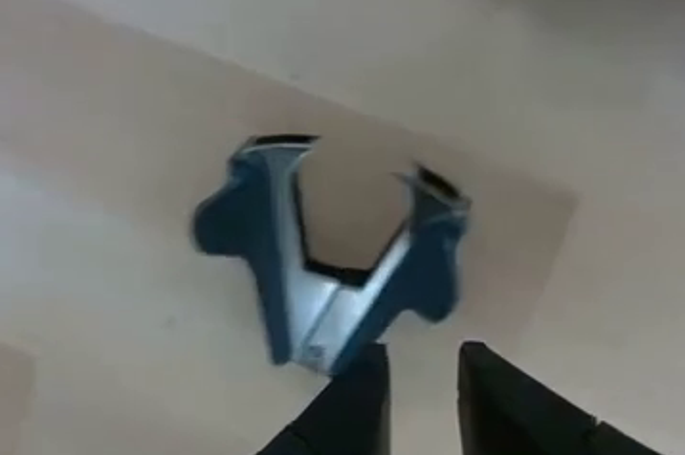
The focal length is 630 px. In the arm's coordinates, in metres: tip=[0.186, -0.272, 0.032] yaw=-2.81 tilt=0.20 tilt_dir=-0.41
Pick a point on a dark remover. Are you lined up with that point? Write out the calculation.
Dark remover: at (331, 276)
Spot straight below the gripper: (445, 323)
Offset right in the image ≈ -0.025 m
Offset up in the image ≈ 0.011 m
Image right, in the arm's axes = (cos(yaw), sin(yaw)) = (cos(-2.81), sin(-2.81)) = (-0.946, -0.326)
Image up, in the arm's axes = (-sin(yaw), cos(yaw)) = (0.326, -0.946)
Move = offset right × image right + offset up × image up = -0.025 × (-0.946, -0.326) + 0.011 × (0.326, -0.946) = (0.027, -0.002) m
Goal = tip + move = (0.186, -0.272) + (0.027, -0.002) = (0.213, -0.274) m
Distance to move = √(0.027² + (-0.002)²) = 0.027 m
Lined up (within 0.02 m)? 0.027 ≥ 0.02, so no
